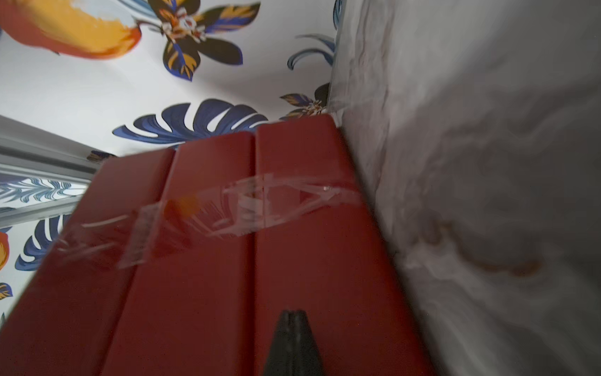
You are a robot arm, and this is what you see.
What is the distance between the spot at <457, 96> and the spot at <125, 283>, measured point to point? In inches, please. A rough figure will do. Answer in JSON.
Answer: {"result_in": 6}
For this image, determine the depth of the spot at <284, 165>. In inches, please. A rough figure will do. Answer in JSON.
Answer: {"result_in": 6}
Between the spot at <51, 207> and the spot at <315, 348>, which is nearer the lens? Answer in JSON.
Answer: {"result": "spot at <315, 348>"}
